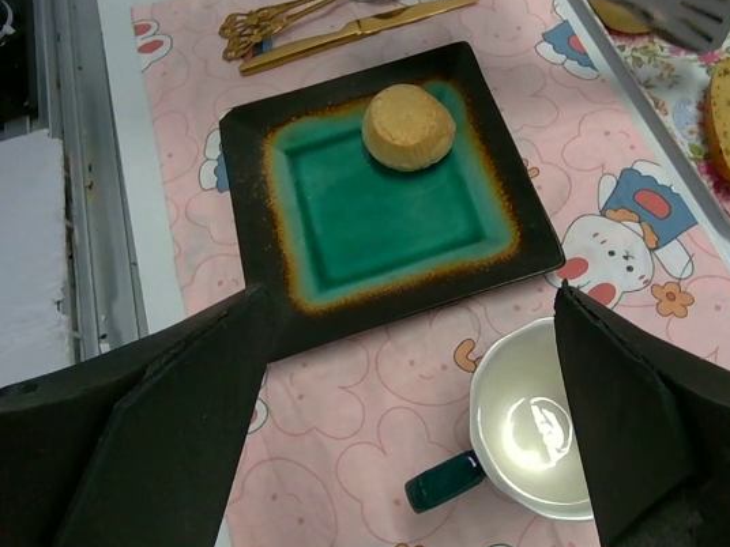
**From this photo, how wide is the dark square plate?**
20.4 centimeters

